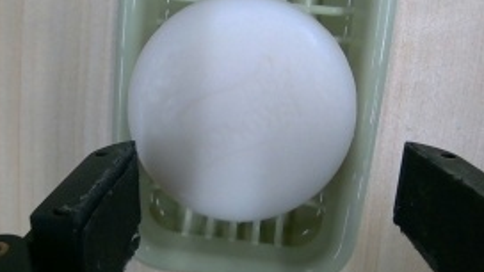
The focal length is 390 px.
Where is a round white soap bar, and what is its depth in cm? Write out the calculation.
Location: (241, 98)
Edge pixels: (129, 107), (354, 107)
Span in the image = 354 - 129 = 225 px
Actual span ≈ 6.2 cm
Depth = focal length · actual span / span in the image = 390 · 6.2 / 225 = 10.7 cm
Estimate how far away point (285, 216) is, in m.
0.147
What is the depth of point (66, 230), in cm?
6.5
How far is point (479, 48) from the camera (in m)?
0.147
